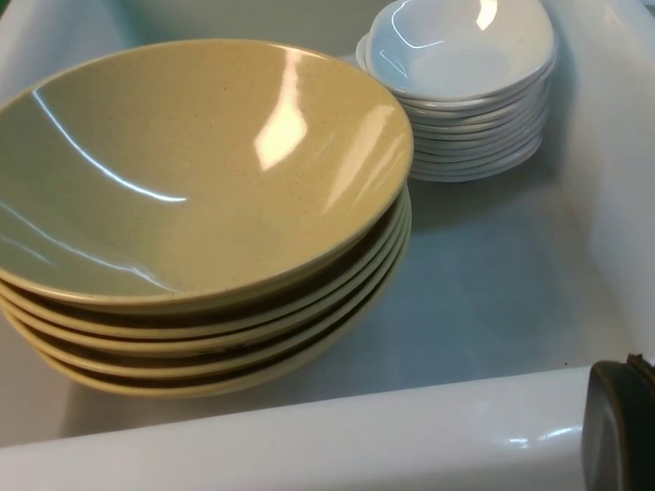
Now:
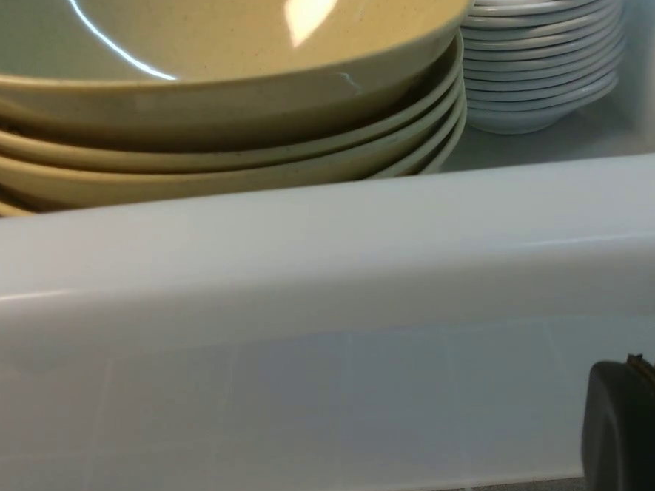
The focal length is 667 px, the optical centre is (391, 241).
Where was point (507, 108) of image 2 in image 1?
[449, 174]
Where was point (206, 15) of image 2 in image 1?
[189, 117]
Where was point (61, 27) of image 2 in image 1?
[69, 151]
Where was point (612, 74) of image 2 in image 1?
[536, 138]
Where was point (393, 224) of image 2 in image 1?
[360, 440]
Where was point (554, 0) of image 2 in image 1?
[483, 97]
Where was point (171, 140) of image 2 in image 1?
[193, 315]
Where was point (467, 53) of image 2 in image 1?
[413, 135]
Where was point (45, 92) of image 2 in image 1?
[102, 301]
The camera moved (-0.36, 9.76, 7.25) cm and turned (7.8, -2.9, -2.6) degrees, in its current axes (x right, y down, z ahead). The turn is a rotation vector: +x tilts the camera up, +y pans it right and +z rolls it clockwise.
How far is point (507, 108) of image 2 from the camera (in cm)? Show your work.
In image 1: (449, 174)
Lens distortion: small
Without the rotation = (449, 174) rotated by (-7.8, 2.9, 2.6) degrees = (484, 268)
Parallax in y = 268 - 108 = 160 px
Pixels from centre = 268 - 241 = 27 px
Depth = (focal length · move down - pixels from centre · move ahead) / parallax = (667 · 9.76 - 27 · 7.25) / 160 = (6509.92 - 195.75) / 160 = 6314.17 / 160 = 39.5 cm
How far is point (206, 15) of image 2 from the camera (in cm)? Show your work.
In image 1: (189, 117)
Lens distortion: small
Without the rotation = (189, 117) rotated by (-7.8, 2.9, 2.6) degrees = (232, 202)
Parallax in y = 202 - 15 = 187 px
Pixels from centre = 202 - 241 = -39 px
Depth = (focal length · move down - pixels from centre · move ahead) / parallax = (667 · 9.76 - (-39) · 7.25) / 187 = (6509.92 - (-282.75)) / 187 = 6792.67 / 187 = 36.3 cm
